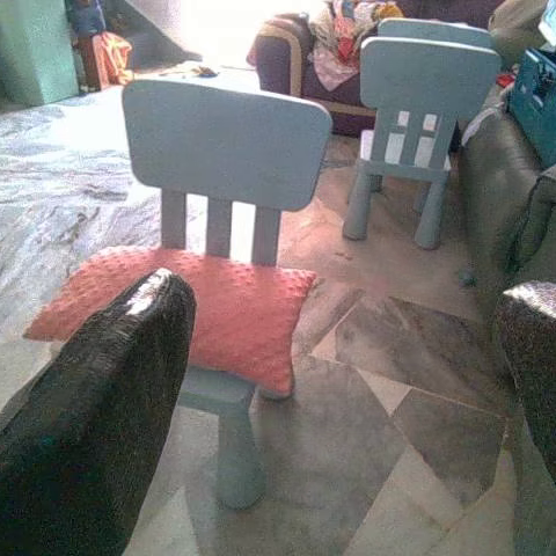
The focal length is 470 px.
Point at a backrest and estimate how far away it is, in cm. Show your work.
Location: (226, 145)
Edge pixels: (131, 154), (314, 186)
Apparent size = √((314 − 131)² + (186 − 154)²) = 186 px
Real size ≈ 34.1 cm
Distance = focal length × real size ÷ apparent size = 470 × 34.1 ÷ 186 = 86.2 cm
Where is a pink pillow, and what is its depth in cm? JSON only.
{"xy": [249, 304], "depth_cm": 76.6}
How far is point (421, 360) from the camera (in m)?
1.198
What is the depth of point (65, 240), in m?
1.480
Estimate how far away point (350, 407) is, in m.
1.069
